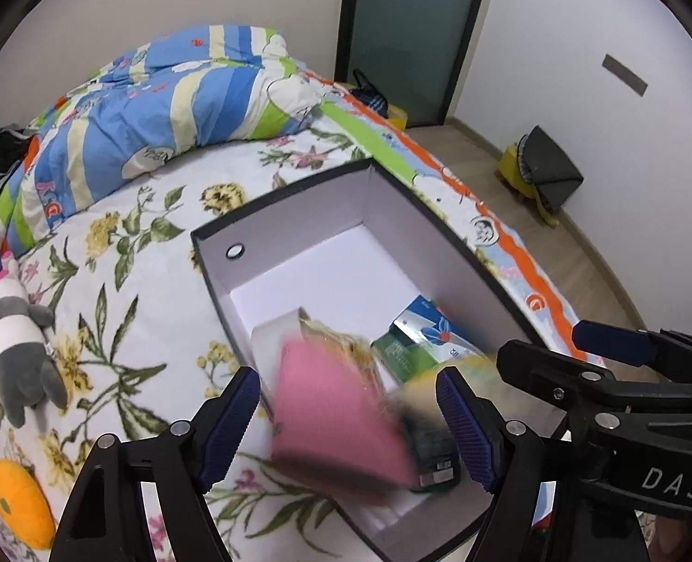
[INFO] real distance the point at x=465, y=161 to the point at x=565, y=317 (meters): 1.392
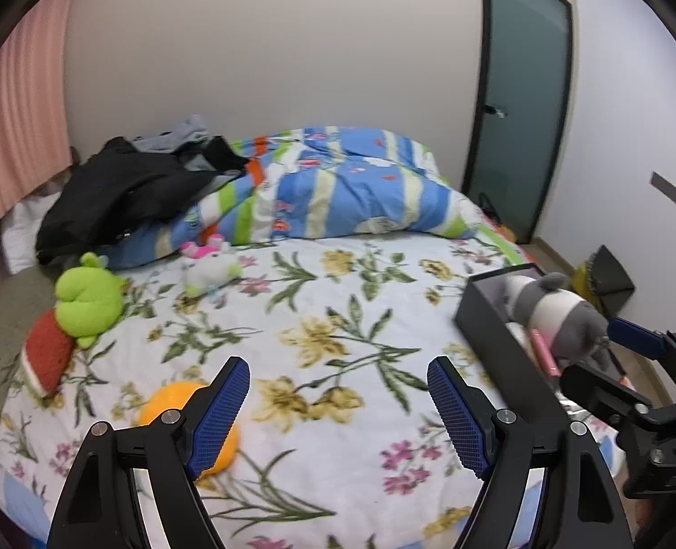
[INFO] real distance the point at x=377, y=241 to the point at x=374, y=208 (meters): 0.095
